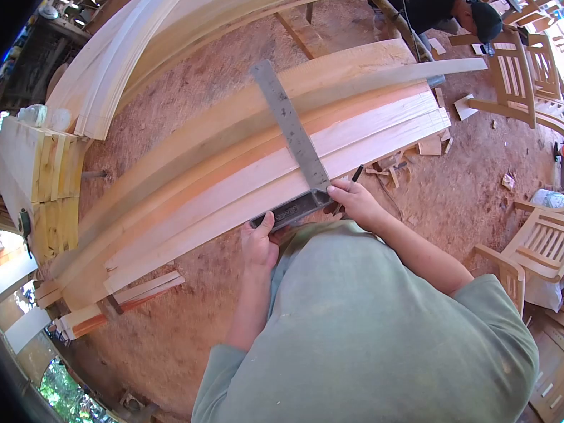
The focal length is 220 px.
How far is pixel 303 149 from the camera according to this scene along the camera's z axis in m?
0.437

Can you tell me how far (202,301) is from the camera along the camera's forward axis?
1464 millimetres

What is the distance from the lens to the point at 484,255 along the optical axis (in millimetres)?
1229

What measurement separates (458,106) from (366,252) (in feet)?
5.125

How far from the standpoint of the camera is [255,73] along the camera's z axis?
0.402 meters

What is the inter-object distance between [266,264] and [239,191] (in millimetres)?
166

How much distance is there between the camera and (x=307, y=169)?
1.456ft

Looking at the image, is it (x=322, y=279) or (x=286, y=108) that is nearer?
(x=322, y=279)

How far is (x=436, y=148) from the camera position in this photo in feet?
3.798

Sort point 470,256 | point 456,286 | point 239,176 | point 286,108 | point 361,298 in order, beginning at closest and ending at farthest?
point 361,298 → point 456,286 → point 286,108 → point 239,176 → point 470,256

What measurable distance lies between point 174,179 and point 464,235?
73.54 inches

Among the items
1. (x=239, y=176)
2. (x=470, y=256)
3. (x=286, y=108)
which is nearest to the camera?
(x=286, y=108)

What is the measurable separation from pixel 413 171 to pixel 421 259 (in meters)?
1.131

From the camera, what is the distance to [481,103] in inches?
39.45

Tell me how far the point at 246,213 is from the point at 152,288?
1048 mm

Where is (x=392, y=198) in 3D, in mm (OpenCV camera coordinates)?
(721, -85, 1308)

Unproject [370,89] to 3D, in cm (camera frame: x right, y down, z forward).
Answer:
(20.9, -30.0, 44.5)

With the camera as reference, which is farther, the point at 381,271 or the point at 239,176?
the point at 239,176

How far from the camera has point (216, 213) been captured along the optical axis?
1.582ft

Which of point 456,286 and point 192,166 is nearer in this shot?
point 456,286

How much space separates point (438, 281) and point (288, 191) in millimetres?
350

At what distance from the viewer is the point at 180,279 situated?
1433 millimetres

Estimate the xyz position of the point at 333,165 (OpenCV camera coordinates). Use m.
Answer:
(0.107, -0.097, 0.444)
